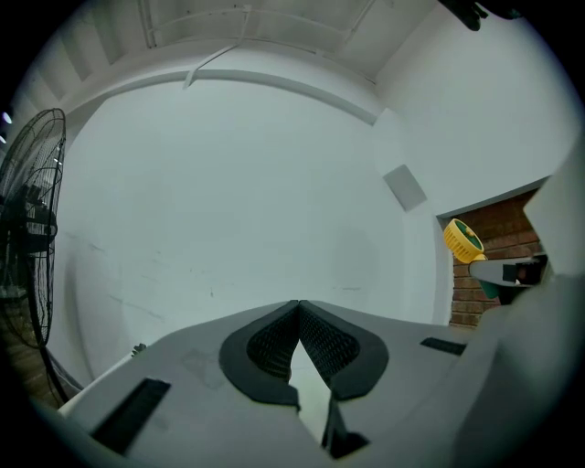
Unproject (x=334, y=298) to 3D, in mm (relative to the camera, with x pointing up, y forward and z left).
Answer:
(-216, 435, -131)

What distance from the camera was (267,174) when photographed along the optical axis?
0.45 m

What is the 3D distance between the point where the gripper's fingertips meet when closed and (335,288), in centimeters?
38.1

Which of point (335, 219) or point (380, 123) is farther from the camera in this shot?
point (380, 123)

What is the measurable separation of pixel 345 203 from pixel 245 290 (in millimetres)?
466

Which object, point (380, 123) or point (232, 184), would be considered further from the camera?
point (380, 123)

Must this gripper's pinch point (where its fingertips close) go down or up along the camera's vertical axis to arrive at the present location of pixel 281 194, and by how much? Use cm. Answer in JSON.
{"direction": "up", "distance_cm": 19.0}

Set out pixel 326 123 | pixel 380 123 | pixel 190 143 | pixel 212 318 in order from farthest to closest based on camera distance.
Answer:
pixel 380 123 > pixel 326 123 > pixel 190 143 > pixel 212 318

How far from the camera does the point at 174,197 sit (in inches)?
13.79

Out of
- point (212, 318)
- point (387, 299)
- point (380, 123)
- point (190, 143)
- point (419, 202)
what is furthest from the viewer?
point (380, 123)

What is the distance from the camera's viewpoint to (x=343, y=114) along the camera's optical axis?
666mm

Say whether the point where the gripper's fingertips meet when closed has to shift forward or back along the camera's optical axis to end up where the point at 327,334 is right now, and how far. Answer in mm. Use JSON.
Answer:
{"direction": "back", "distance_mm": 37}

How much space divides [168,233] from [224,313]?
0.948ft

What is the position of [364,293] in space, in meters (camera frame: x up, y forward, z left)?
(-0.225, 0.470, -0.261)

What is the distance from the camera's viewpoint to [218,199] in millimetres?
391

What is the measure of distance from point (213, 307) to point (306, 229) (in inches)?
14.57

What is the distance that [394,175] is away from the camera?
1.850 ft

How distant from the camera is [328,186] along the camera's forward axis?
512 mm

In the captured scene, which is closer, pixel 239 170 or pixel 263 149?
pixel 239 170

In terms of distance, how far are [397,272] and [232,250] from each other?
2.221 feet

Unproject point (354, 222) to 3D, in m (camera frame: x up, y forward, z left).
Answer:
(0.047, 0.514, -0.229)

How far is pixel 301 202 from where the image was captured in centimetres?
46.6

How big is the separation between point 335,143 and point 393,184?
1.185 ft

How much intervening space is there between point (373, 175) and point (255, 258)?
2.160 feet

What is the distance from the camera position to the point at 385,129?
61.9cm

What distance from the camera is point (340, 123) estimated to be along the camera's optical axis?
632 millimetres

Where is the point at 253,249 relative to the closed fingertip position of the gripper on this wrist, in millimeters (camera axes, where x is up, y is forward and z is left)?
(8, 285, 130)
